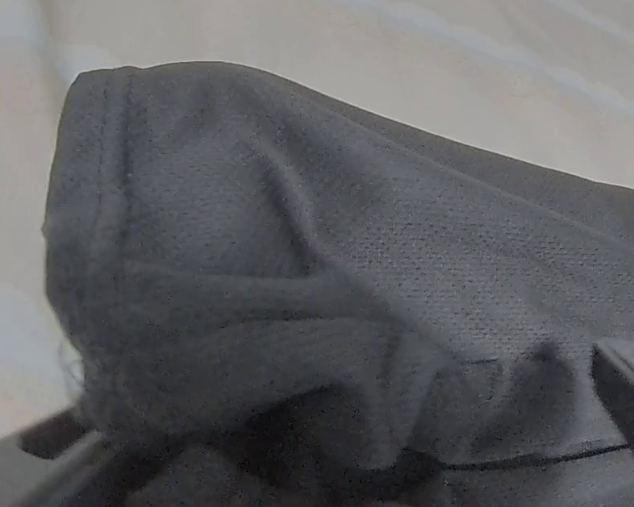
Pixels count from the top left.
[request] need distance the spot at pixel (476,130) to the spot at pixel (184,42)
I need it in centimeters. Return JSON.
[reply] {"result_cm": 10.5}
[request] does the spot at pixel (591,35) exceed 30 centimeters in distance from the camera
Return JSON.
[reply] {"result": false}
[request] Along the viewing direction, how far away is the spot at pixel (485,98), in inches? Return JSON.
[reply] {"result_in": 5.8}
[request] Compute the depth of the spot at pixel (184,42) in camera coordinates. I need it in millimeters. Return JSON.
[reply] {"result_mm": 121}
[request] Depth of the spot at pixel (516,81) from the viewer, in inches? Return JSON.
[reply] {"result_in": 6.1}
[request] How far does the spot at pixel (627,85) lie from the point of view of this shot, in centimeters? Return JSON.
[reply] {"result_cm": 18.1}
